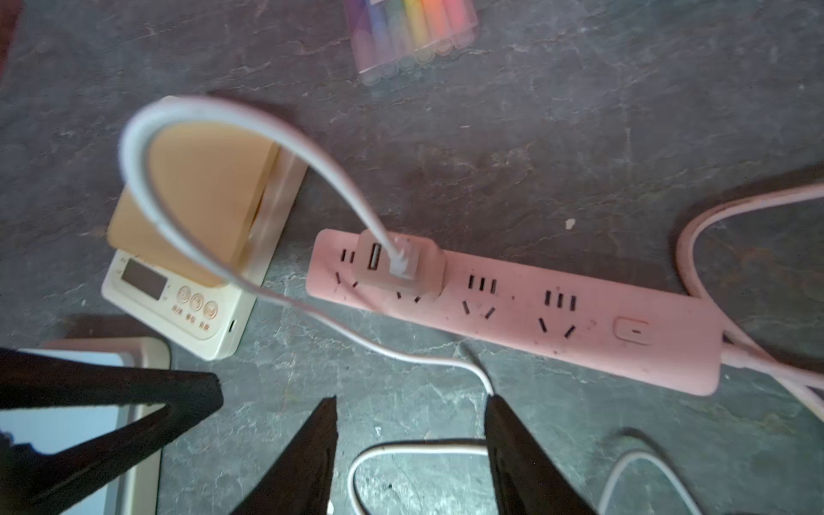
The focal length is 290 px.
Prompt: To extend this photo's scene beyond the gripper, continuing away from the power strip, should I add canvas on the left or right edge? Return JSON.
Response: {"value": "left"}

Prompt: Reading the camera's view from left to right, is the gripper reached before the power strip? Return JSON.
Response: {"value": "yes"}

